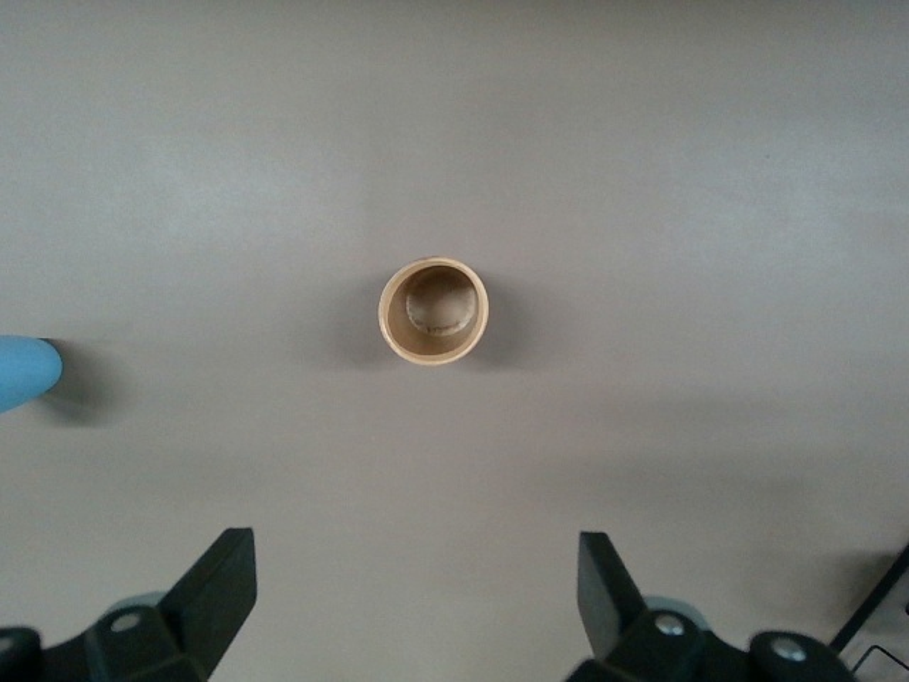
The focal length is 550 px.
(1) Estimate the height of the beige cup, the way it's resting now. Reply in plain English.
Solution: As it sits, the beige cup is 115 millimetres tall.
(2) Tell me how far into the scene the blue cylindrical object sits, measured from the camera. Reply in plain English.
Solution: In camera coordinates, the blue cylindrical object has a depth of 498 millimetres.
